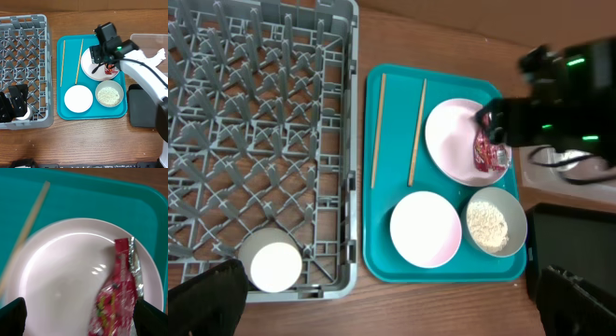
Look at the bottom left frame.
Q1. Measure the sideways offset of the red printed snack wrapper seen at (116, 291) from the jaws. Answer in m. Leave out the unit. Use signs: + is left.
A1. -0.042

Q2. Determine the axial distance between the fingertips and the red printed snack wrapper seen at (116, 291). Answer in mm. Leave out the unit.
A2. 71

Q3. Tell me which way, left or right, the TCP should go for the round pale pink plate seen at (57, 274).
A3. left

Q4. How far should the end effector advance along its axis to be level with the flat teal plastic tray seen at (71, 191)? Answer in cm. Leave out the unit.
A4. 16.6

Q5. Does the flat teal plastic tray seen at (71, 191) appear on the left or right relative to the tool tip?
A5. left

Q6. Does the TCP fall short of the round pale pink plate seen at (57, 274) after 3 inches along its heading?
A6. Yes

